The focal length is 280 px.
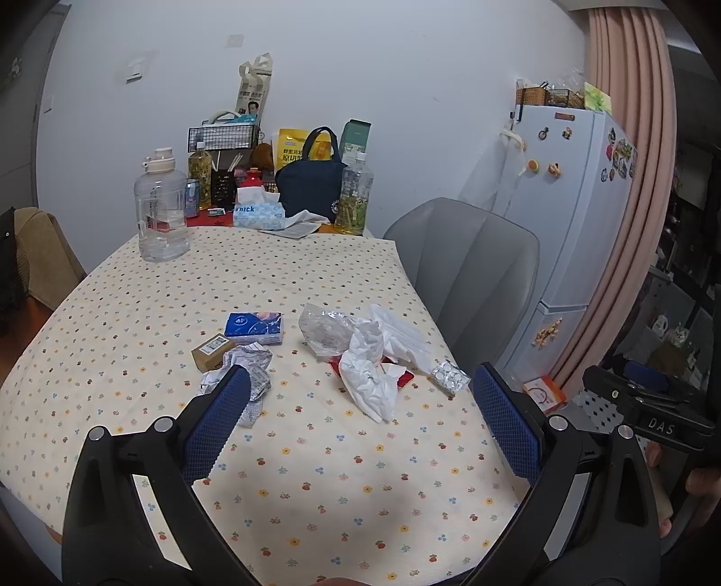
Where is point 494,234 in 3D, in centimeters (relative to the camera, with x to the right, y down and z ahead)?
(37.1, -15.1, 69.5)

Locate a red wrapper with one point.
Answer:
(403,377)

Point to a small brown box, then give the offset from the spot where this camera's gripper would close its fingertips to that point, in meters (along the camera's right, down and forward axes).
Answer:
(212,352), offset (-0.162, 0.035, 0.137)

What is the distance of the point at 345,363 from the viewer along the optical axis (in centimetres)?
25.8

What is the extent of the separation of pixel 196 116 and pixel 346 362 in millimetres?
1161

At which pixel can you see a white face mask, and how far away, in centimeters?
(401, 336), 35.7 centimeters

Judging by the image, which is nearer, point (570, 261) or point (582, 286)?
point (570, 261)

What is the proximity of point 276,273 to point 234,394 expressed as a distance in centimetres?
43.6

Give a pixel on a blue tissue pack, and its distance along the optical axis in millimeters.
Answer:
(255, 328), 326 millimeters

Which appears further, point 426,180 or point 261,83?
point 426,180

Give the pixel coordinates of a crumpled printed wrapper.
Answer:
(253, 374)

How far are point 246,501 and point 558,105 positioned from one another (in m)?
1.507

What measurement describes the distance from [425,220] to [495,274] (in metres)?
0.273

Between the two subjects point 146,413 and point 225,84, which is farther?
point 225,84

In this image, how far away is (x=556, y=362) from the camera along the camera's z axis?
4.157ft

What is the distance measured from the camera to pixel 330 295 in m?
0.474

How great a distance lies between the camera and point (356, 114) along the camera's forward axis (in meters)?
0.979

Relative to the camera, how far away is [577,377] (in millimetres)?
1122

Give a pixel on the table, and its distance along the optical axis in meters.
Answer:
[316, 496], 0.184 meters

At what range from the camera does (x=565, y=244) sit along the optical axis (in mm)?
869

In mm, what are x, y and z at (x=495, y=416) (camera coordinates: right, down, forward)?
(49, 47, 85)

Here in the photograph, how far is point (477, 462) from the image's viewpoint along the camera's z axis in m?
0.230

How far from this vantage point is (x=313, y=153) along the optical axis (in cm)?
85.8
